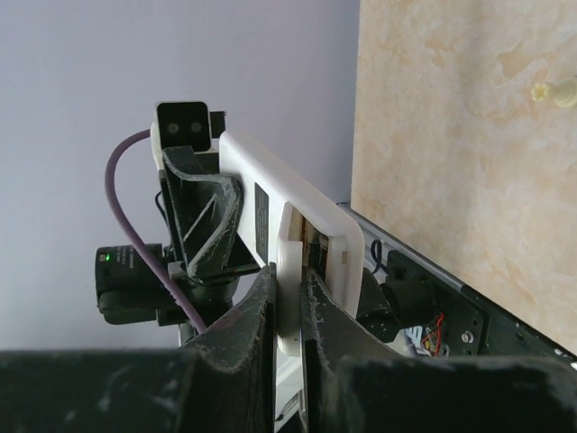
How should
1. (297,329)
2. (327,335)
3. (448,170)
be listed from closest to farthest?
(327,335)
(297,329)
(448,170)

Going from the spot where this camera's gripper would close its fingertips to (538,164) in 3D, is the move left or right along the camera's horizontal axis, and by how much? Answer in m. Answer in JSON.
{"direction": "right", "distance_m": 0.226}

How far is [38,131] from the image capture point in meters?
0.591

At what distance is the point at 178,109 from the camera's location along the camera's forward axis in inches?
12.33

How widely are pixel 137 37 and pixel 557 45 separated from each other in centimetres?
54.5

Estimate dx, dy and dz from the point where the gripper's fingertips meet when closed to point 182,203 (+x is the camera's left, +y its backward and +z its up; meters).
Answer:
(0.073, -0.118, 0.030)

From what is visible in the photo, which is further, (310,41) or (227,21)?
(310,41)

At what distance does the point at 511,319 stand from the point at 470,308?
1.99 inches

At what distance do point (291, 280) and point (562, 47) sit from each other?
334 mm

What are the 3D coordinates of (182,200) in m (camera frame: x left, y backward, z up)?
(0.072, -0.268, 0.011)

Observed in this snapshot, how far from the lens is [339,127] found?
0.729 metres

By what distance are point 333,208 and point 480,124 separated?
339mm

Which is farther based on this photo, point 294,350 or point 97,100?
point 97,100

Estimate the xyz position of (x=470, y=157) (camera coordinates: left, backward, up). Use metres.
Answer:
(-0.201, -0.423, 0.065)

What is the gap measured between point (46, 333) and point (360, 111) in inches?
26.22

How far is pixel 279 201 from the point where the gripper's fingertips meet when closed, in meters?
0.029

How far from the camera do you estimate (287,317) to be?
127mm

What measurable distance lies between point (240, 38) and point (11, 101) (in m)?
0.349

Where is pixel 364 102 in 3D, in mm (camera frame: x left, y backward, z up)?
(-126, -637, 187)

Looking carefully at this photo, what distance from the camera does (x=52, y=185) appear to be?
62.0cm

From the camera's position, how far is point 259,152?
0.629 ft

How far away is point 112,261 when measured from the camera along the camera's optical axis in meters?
0.318

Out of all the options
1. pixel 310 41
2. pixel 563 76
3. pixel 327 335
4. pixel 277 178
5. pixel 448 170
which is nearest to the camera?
pixel 327 335

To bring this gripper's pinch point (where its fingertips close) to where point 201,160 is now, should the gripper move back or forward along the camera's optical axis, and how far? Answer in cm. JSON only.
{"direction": "forward", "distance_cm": 14.8}

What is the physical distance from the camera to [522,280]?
37.3cm

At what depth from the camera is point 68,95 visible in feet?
1.932
